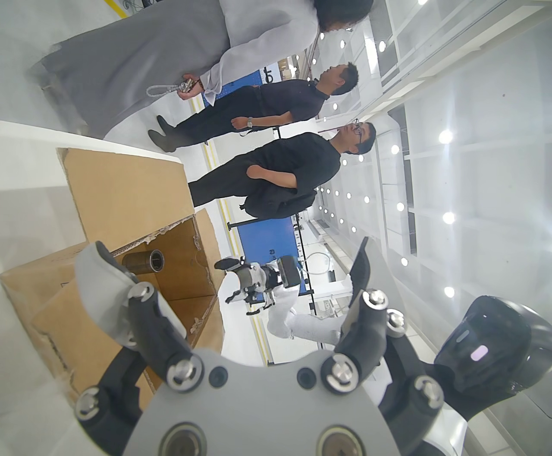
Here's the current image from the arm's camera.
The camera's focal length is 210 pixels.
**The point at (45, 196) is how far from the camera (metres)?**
0.308

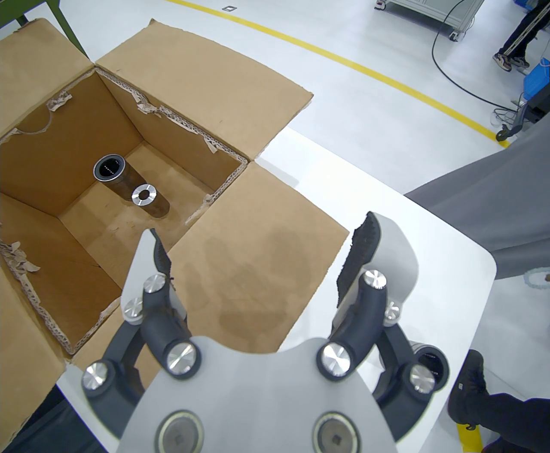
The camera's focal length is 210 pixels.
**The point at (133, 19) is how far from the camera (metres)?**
1.877

